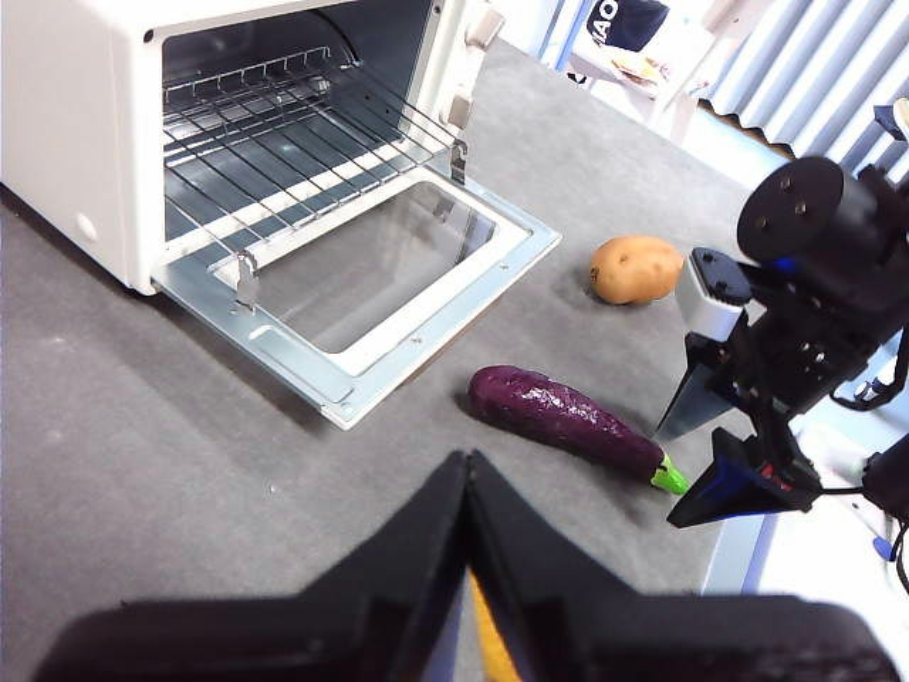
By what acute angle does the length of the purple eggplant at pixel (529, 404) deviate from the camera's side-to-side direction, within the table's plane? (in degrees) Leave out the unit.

15

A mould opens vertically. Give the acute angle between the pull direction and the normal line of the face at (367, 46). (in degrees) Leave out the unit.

90

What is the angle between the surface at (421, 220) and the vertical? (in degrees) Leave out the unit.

90

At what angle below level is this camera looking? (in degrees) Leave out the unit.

44

